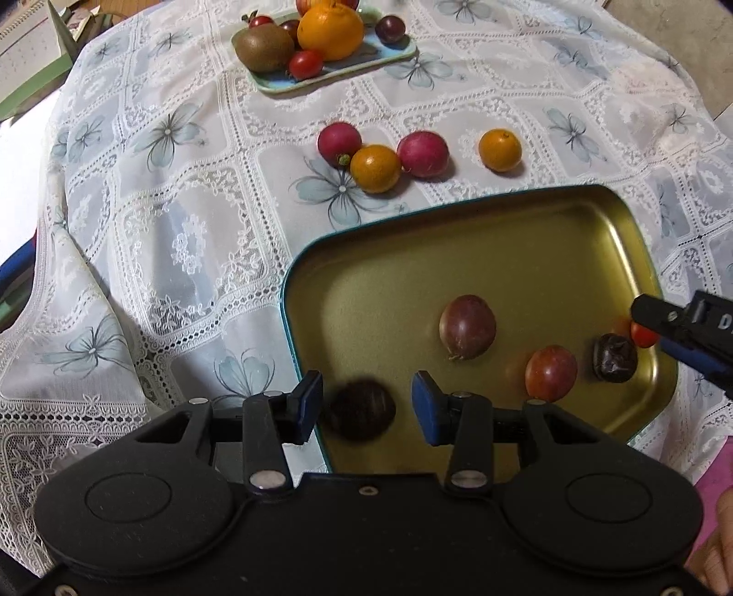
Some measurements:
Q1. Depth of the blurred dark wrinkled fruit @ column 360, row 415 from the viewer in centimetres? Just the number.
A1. 20.6

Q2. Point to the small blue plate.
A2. column 275, row 85

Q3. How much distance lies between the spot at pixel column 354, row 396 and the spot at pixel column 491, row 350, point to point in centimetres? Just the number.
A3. 10.0

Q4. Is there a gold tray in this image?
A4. yep

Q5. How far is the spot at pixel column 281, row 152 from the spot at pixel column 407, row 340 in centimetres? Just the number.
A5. 17.4

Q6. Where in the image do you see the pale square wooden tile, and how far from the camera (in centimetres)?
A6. not in this picture

